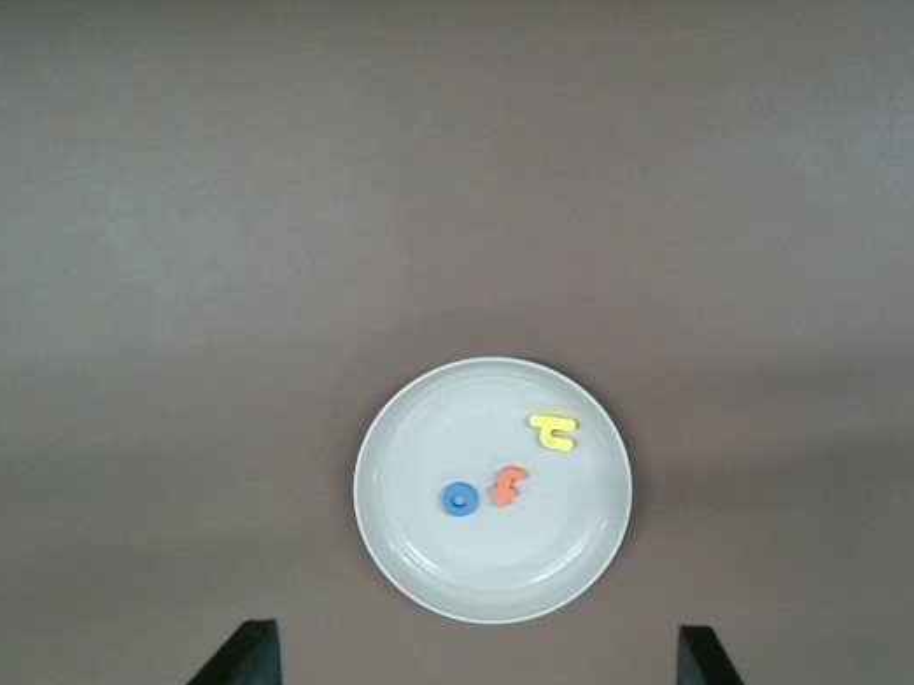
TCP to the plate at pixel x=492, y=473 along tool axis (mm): 334
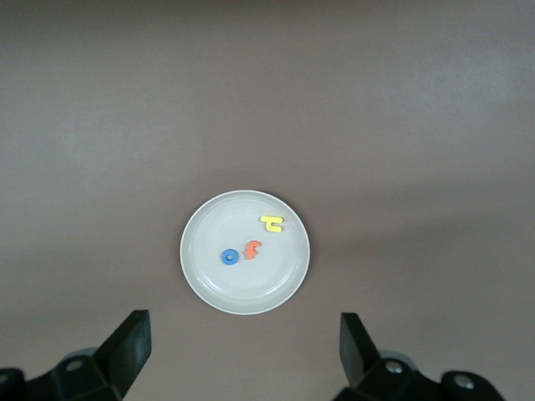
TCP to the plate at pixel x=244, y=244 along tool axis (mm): 346
